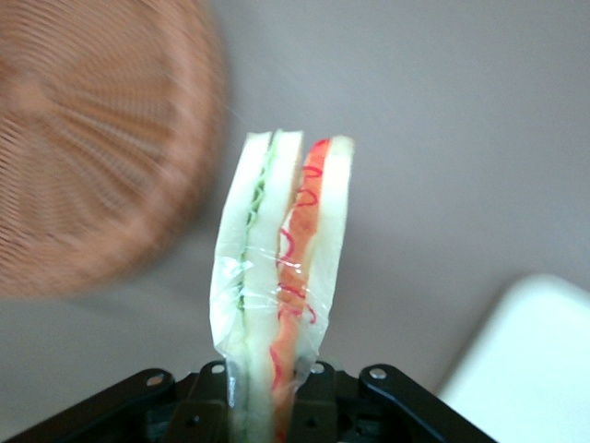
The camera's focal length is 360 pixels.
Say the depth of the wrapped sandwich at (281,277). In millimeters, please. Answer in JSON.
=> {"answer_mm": 127}
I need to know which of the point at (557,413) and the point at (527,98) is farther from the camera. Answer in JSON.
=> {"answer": "point at (557,413)"}
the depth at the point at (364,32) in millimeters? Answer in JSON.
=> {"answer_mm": 271}
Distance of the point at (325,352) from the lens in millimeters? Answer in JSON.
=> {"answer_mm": 320}
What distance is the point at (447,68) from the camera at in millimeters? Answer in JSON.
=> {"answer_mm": 274}
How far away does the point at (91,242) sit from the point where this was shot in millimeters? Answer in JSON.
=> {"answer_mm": 277}
